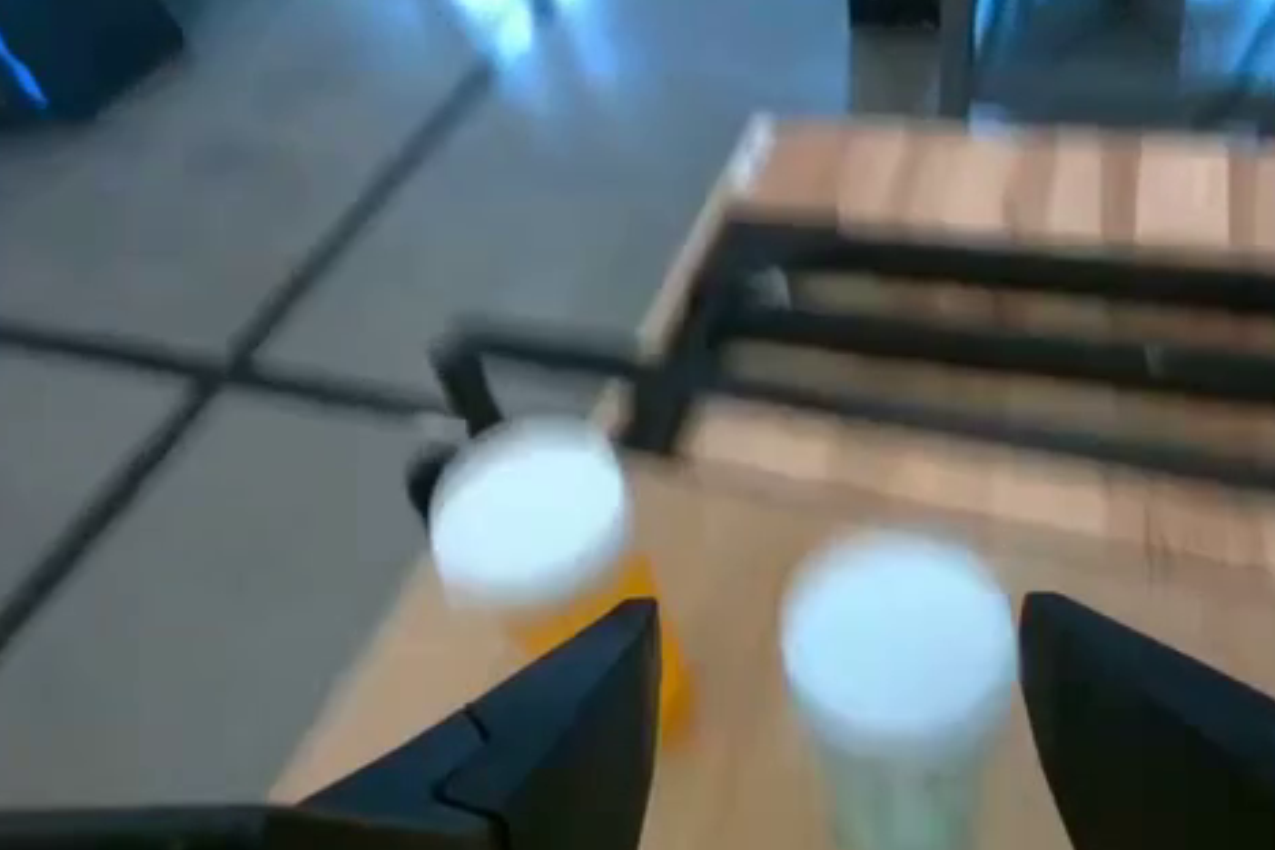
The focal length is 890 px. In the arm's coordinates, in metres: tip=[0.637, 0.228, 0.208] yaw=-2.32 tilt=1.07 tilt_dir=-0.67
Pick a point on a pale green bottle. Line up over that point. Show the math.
Pale green bottle: pixel (894, 652)
Spot straight below the gripper: (839, 636)
Gap right in the image ≈ 0.006 m
Gap up in the image ≈ -0.009 m
Image right, in the arm's axes = (cos(yaw), sin(yaw)) = (cos(-2.32), sin(-2.32)) = (-0.681, -0.732)
Image up, in the arm's axes = (-sin(yaw), cos(yaw)) = (0.732, -0.681)
Move = gap right × image right + gap up × image up = 0.006 × (-0.681, -0.732) + (-0.009) × (0.732, -0.681) = (-0.011, 0.002) m
New position = tip + move = (0.637, 0.228) + (-0.011, 0.002) = (0.626, 0.230) m
Distance to move = √((-0.011)² + 0.002²) = 0.011 m
Lined up before the move (within 0.02 m)? 0.011 < 0.02, so yes
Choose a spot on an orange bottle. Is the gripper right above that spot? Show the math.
Orange bottle: pixel (535, 518)
Spot straight below the gripper: (839, 636)
Gap right in the image ≈ -0.036 m
Gap up in the image ≈ 0.011 m
Image right, in the arm's axes = (cos(yaw), sin(yaw)) = (cos(-2.32), sin(-2.32)) = (-0.681, -0.732)
Image up, in the arm's axes = (-sin(yaw), cos(yaw)) = (0.732, -0.681)
Move = gap right × image right + gap up × image up = -0.036 × (-0.681, -0.732) + 0.011 × (0.732, -0.681) = (0.033, 0.019) m
New position = tip + move = (0.637, 0.228) + (0.033, 0.019) = (0.670, 0.247) m
Distance to move = √(0.033² + 0.019²) = 0.038 m
Lined up (within 0.02 m)? 0.038 ≥ 0.02, so no
